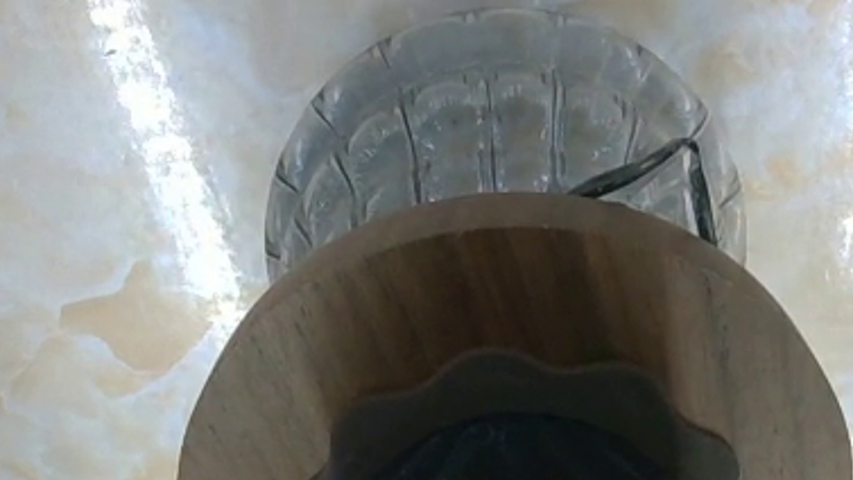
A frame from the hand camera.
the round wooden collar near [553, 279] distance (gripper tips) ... 4 centimetres.
